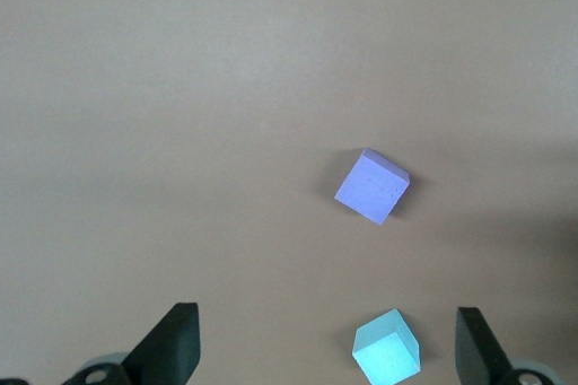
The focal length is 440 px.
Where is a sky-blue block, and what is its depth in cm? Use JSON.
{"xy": [386, 351], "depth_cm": 52.0}
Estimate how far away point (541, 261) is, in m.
0.543
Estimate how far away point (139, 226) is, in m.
0.583
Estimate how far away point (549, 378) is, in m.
0.107
